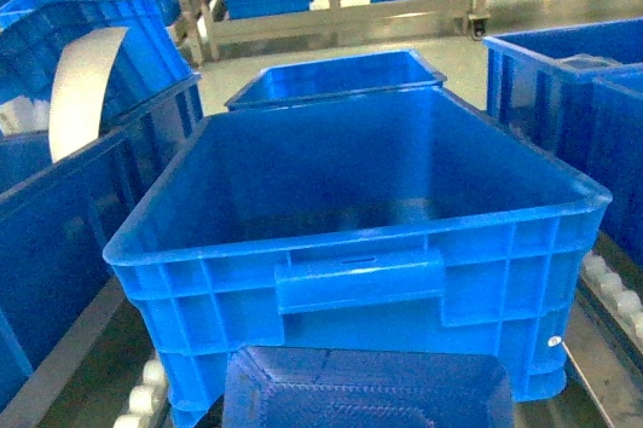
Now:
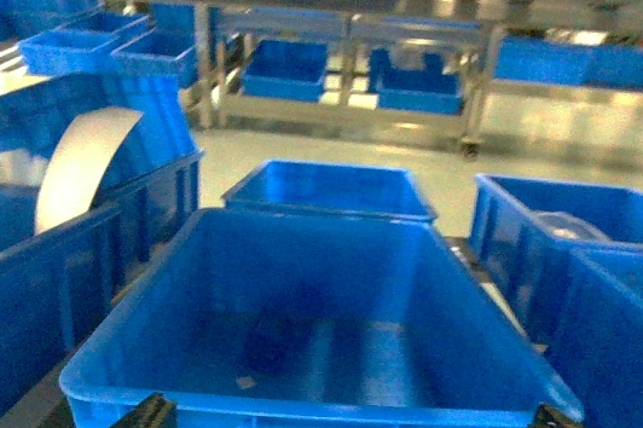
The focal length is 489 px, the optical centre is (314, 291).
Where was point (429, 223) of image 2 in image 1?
[439, 85]
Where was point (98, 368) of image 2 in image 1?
[136, 244]
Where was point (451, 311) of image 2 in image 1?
[472, 160]
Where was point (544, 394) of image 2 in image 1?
[571, 191]
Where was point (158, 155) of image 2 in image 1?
[155, 81]
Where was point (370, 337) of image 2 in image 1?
[396, 214]
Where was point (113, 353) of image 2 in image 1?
[147, 236]
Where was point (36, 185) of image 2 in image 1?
[45, 128]
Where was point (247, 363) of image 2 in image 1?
hidden
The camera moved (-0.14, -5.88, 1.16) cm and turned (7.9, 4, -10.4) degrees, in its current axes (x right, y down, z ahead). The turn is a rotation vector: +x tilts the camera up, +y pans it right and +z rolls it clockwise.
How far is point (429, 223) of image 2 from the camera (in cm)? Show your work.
Match in image 1: (439, 85)
Lens distortion: small
Corrected for the turn = (439, 85) rotated by (-7.9, -4, 10.4) degrees = (426, 184)
Disparity in y = 184 - 223 = -39 px
Pixels from centre = 184 - 291 = -107 px
Depth = (focal length * move down - pixels from centre * move ahead) / disparity = (489 * (-5.88) - (-107) * 1.16) / (-39) = (-2875.32 - (-124.12)) / (-39) = -2751.2 / (-39) = 70.5 cm
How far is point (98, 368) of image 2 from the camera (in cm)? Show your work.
Match in image 1: (136, 244)
Lens distortion: small
Corrected for the turn = (136, 244) rotated by (-7.9, -4, 10.4) degrees = (104, 276)
Disparity in y = 276 - 368 = -92 px
Pixels from centre = 276 - 291 = -15 px
Depth = (focal length * move down - pixels from centre * move ahead) / disparity = (489 * (-5.88) - (-15) * 1.16) / (-92) = (-2875.32 - (-17.4)) / (-92) = -2857.92 / (-92) = 31.1 cm
